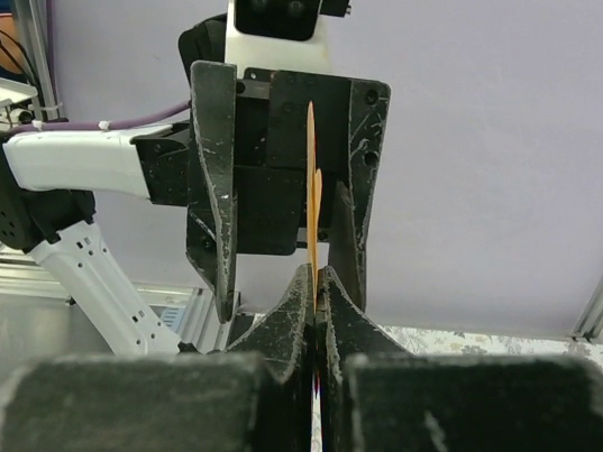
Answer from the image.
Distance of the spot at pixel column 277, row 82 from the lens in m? 0.223m.
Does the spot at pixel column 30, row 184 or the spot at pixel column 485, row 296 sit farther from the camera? The spot at pixel column 485, row 296.
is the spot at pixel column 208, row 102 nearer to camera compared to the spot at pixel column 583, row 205 Yes.
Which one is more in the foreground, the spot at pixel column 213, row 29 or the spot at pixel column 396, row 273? The spot at pixel column 213, row 29.
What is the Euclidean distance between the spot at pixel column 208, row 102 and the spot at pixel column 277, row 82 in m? 0.039m.
